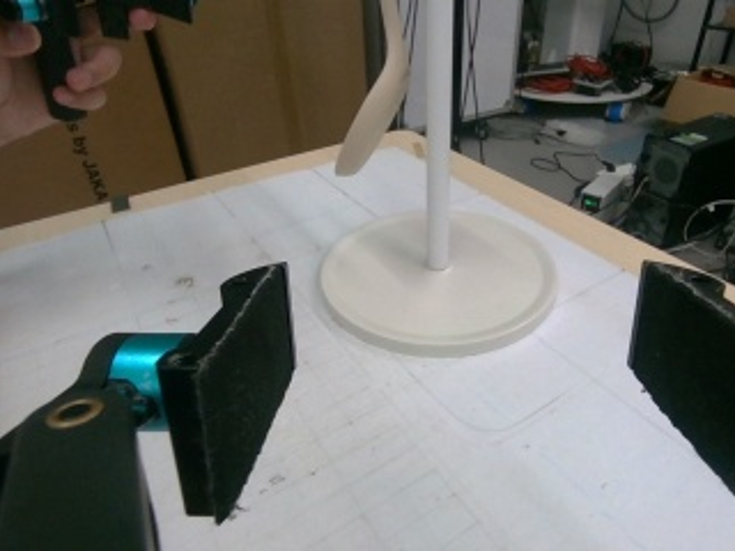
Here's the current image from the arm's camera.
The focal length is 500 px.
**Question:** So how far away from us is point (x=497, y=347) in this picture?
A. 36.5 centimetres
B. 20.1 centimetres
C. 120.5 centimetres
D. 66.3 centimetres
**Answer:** A. 36.5 centimetres

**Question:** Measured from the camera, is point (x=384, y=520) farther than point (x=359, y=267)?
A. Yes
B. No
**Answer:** B. No

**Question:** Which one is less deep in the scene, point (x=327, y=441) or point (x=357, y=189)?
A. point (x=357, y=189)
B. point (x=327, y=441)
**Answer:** B. point (x=327, y=441)

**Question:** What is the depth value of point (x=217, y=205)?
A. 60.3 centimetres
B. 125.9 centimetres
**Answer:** A. 60.3 centimetres

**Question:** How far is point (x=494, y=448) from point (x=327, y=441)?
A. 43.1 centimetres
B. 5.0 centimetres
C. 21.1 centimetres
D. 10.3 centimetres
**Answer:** D. 10.3 centimetres

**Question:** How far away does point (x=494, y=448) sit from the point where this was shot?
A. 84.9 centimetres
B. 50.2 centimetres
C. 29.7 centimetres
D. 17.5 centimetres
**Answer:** C. 29.7 centimetres

